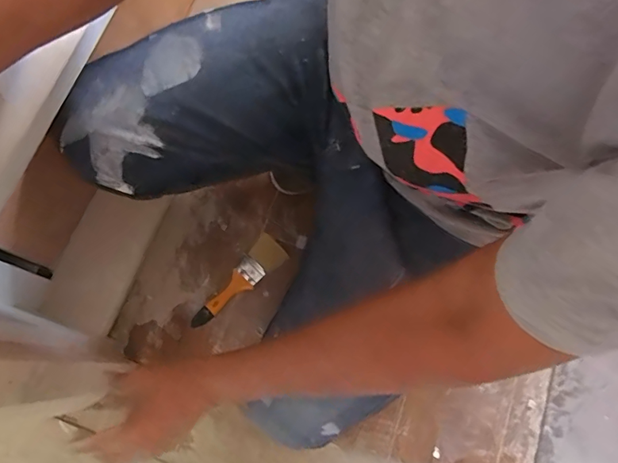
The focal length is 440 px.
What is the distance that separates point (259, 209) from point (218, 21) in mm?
359

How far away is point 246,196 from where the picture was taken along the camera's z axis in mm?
771

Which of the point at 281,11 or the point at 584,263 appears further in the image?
the point at 281,11

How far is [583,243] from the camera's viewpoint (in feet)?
0.709

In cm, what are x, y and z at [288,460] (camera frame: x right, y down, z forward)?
(-3.2, 33.9, 64.6)

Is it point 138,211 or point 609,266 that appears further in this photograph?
point 138,211

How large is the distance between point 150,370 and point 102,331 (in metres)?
0.216

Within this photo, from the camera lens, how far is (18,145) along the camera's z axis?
0.312 meters

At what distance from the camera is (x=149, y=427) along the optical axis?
0.391 meters

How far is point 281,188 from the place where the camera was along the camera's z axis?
75.8 centimetres

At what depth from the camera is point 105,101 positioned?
427 mm

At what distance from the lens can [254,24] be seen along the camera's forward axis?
458mm

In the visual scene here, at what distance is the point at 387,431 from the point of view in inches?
26.58

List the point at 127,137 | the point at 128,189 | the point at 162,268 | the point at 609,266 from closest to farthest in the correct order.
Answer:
the point at 609,266 < the point at 127,137 < the point at 128,189 < the point at 162,268

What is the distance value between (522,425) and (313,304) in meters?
0.425

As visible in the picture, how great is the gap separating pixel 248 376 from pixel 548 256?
24.8cm

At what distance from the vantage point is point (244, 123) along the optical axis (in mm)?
466

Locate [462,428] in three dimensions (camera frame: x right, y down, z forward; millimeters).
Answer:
(223, 292, 681)

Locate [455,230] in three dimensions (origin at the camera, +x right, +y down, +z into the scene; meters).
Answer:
(0.139, -0.001, 0.446)

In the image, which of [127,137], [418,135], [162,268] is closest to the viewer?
[418,135]

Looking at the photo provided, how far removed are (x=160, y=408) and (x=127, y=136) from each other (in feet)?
0.900

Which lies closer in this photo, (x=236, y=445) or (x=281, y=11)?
(x=281, y=11)

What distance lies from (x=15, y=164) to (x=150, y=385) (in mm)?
238
